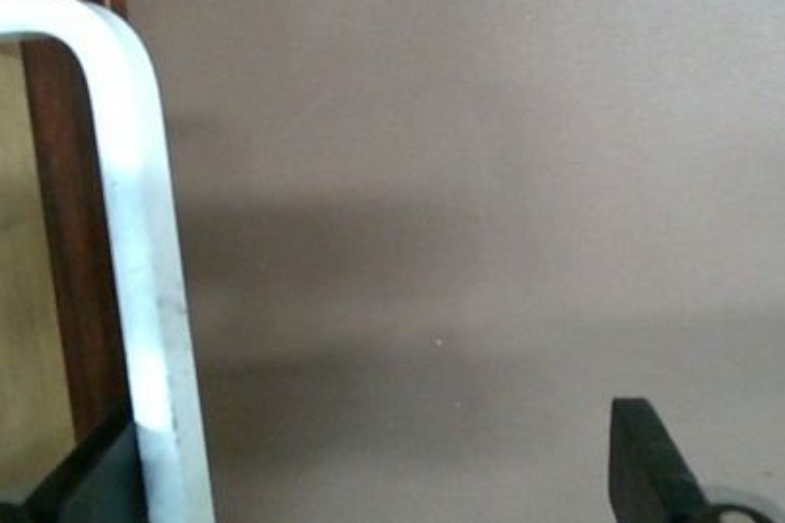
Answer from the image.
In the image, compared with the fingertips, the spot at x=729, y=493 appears lower.
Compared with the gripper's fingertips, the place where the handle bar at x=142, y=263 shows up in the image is higher.
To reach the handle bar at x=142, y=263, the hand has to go left.
